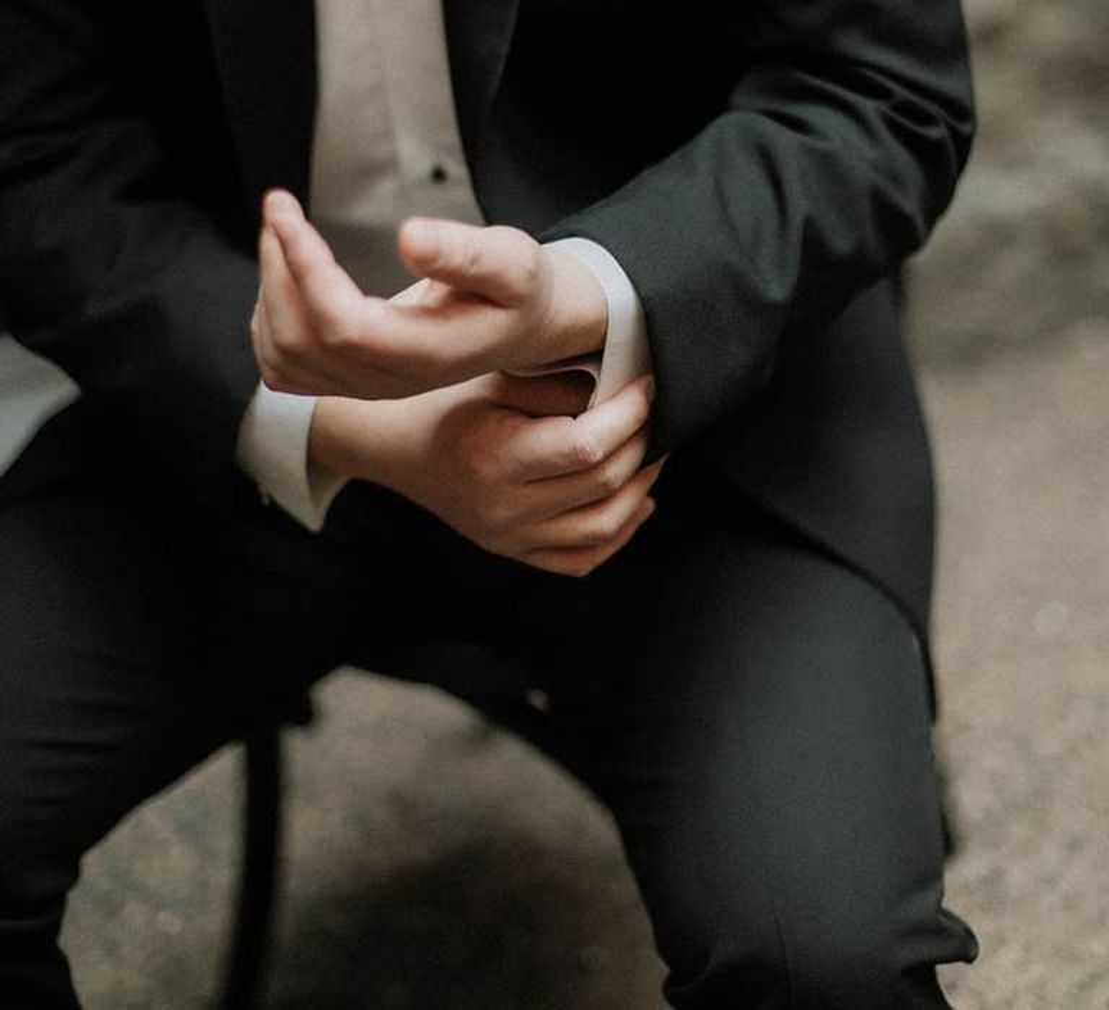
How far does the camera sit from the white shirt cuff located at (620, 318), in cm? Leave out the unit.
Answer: 100.2
